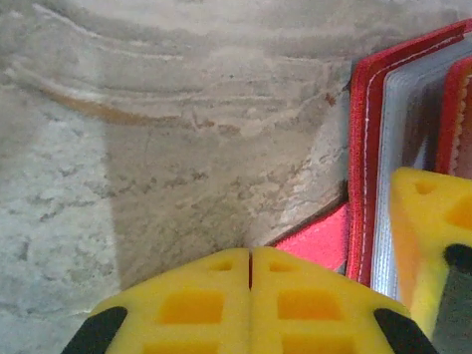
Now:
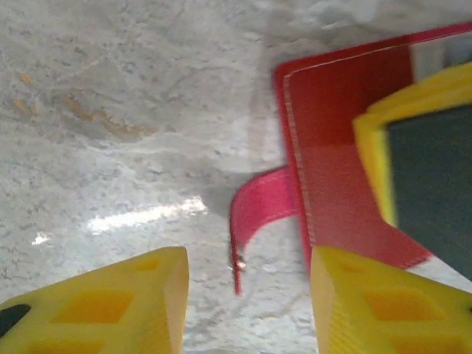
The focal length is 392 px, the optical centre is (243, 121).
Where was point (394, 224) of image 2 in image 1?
moved
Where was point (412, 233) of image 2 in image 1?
moved
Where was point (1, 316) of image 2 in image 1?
on the gripper
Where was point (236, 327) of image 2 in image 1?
out of view
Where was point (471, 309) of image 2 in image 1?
on the gripper
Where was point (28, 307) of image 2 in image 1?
on the gripper
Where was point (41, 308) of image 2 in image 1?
on the gripper
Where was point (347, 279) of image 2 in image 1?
on the gripper
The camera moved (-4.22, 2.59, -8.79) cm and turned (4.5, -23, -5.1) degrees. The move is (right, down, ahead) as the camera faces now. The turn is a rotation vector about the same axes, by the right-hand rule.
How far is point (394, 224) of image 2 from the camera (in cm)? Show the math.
Match in image 1: it moved, so can't triangulate
Estimated depth ≈ 12.6 cm
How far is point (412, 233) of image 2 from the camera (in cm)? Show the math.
Match in image 1: it moved, so can't triangulate
Estimated depth ≈ 12.1 cm
